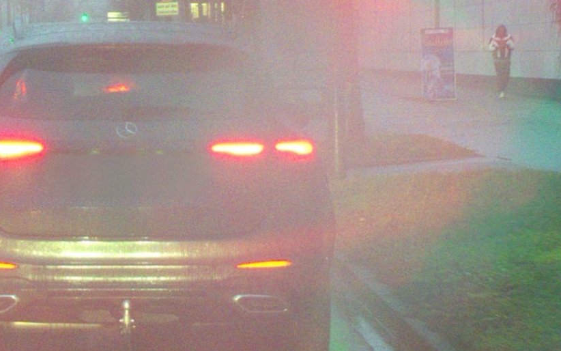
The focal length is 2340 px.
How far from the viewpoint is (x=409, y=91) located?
9.58 meters

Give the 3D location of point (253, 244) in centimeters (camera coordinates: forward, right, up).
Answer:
(957, -11, -28)

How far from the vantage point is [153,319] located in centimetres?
954

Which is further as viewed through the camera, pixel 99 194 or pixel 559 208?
pixel 559 208

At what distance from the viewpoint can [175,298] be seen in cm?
957

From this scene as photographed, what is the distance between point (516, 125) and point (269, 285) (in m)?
1.21

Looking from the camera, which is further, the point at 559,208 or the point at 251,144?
the point at 559,208

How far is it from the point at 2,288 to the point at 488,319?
315 cm

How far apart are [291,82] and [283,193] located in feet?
1.49

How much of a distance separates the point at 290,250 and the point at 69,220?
91 centimetres

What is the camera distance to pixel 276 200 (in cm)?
962

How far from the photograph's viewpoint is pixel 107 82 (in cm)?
955

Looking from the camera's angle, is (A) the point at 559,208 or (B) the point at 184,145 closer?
(B) the point at 184,145

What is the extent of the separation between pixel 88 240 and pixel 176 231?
0.36 meters

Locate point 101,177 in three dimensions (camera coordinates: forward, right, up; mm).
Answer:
(9575, -734, -10)

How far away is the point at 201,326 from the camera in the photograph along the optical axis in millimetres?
9599

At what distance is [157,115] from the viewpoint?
377 inches

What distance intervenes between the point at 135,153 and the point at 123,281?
0.52m

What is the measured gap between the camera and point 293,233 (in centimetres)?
960

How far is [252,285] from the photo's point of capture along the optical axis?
9573mm

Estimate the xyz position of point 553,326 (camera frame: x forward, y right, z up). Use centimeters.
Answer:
(1129, 130, -71)
